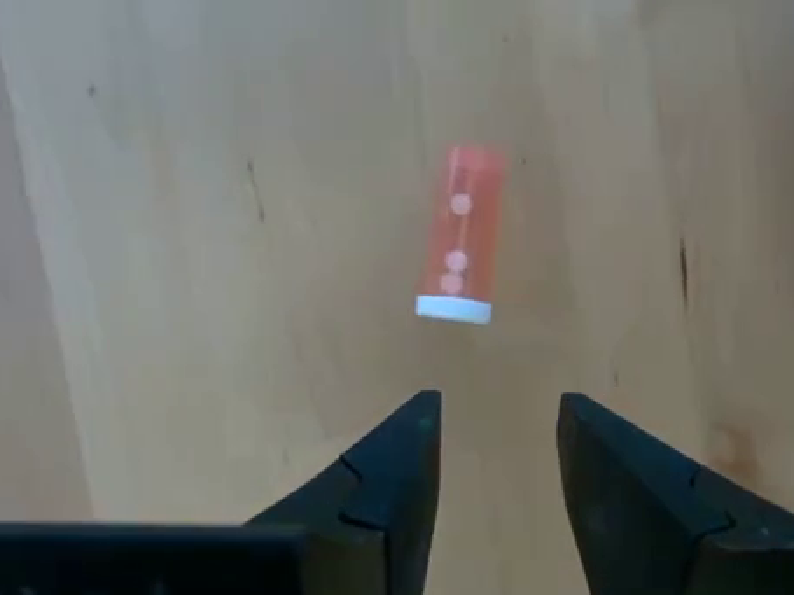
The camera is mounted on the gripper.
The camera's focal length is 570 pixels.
Operator: Find the true width of the orange bottle.
A) 24 millimeters
B) 51 millimeters
C) 11 millimeters
D) 108 millimeters
Robot: A) 24 millimeters
Operator: Find the distance between the orange bottle and the camera.
A) 425 millimeters
B) 109 millimeters
C) 837 millimeters
D) 216 millimeters
Robot: D) 216 millimeters
